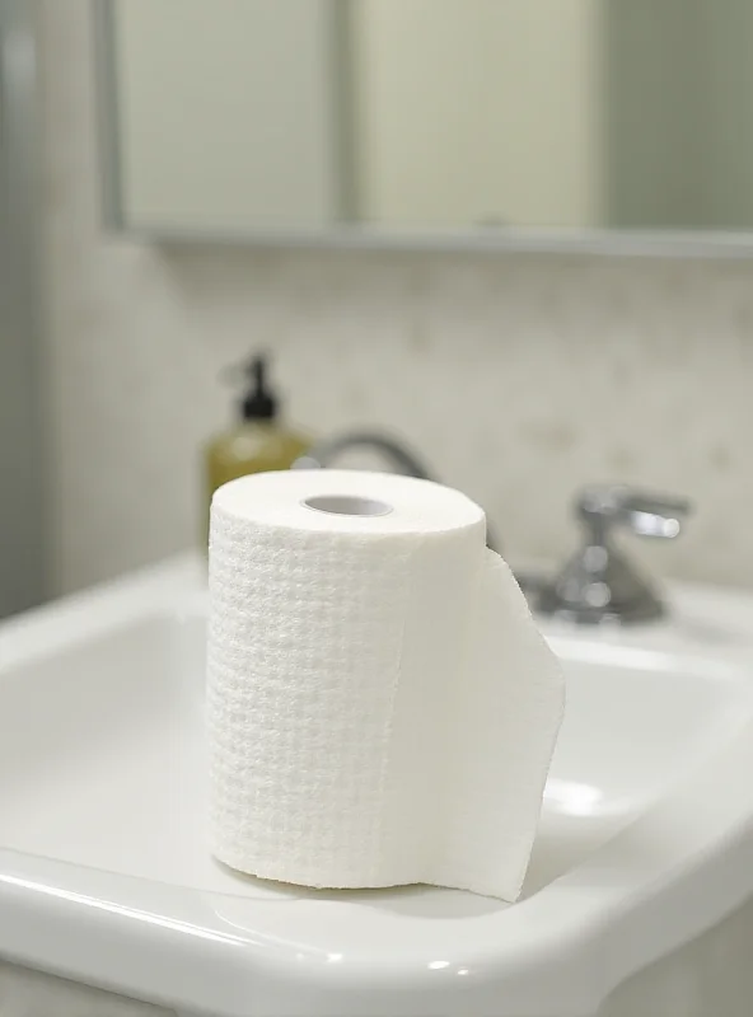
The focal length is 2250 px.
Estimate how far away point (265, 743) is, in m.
0.86
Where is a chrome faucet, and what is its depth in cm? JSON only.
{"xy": [377, 444], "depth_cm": 114.5}
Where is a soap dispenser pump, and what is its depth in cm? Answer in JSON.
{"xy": [252, 435], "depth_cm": 120.7}
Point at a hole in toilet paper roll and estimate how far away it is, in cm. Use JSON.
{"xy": [347, 505], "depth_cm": 90.7}
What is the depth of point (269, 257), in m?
1.28
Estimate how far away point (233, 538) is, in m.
0.86
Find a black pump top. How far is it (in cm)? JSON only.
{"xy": [258, 393], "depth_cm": 120.4}
